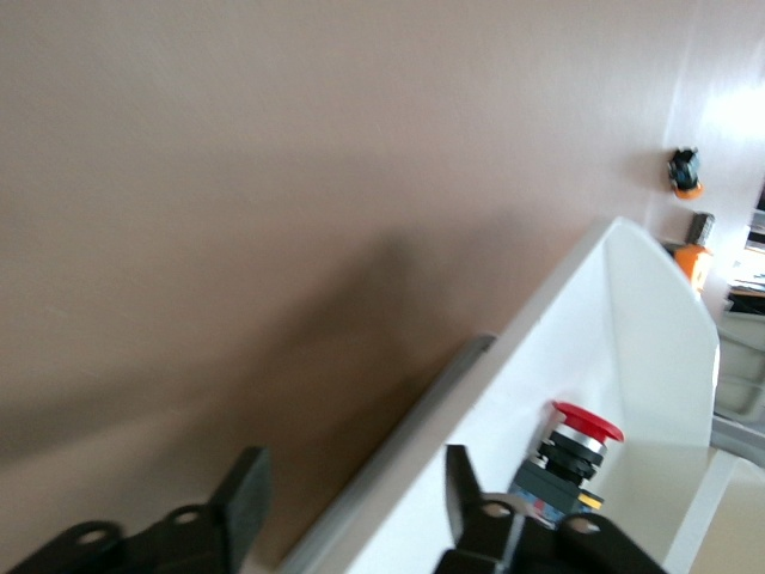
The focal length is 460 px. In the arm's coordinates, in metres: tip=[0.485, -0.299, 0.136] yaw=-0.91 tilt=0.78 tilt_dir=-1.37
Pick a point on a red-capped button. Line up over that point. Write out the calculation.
Red-capped button: at (580, 419)
Spot straight below the gripper: (200, 329)
Offset right in the image ≈ 0.144 m
Offset up in the image ≈ -0.048 m
Image right, in the arm's axes = (cos(yaw), sin(yaw)) = (cos(-0.91), sin(-0.91)) = (0.614, -0.790)
Image up, in the arm's axes = (-sin(yaw), cos(yaw)) = (0.790, 0.614)
Move = offset right × image right + offset up × image up = 0.144 × (0.614, -0.790) + (-0.048) × (0.790, 0.614) = (0.050, -0.143) m
Target = tip + move = (0.485, -0.299) + (0.050, -0.143) = (0.535, -0.442) m
Length of the move = √(0.050² + (-0.143)²) = 0.151 m
Lined up already (within 0.02 m)? 0.151 ≥ 0.02, so no
